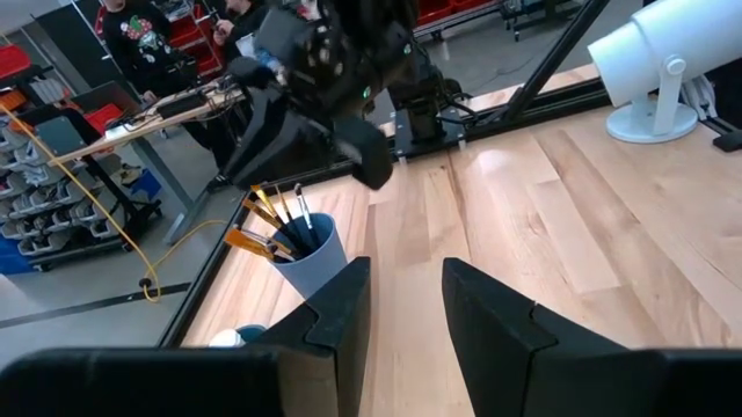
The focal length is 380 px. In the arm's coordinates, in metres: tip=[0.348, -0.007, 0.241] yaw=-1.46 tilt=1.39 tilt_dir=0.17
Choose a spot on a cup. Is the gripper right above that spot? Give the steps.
Cup: pixel (307, 272)
Spot straight below the gripper: below the picture
Gap right in the picture ≈ -0.129 m
Gap up in the picture ≈ 0.210 m
Picture right, in the arm's axes = (cos(yaw), sin(yaw)) = (cos(-1.46), sin(-1.46)) = (0.111, -0.994)
Picture up, in the arm's axes = (-sin(yaw), cos(yaw)) = (0.994, 0.111)
Move = gap right × picture right + gap up × picture up = -0.129 × (0.111, -0.994) + 0.210 × (0.994, 0.111) = (0.194, 0.152) m
Target = tip + move = (0.348, -0.007) + (0.194, 0.152) = (0.542, 0.145) m
Distance to move = √(0.194² + 0.152²) = 0.246 m
Lined up (within 0.02 m)? 0.246 ≥ 0.02, so no
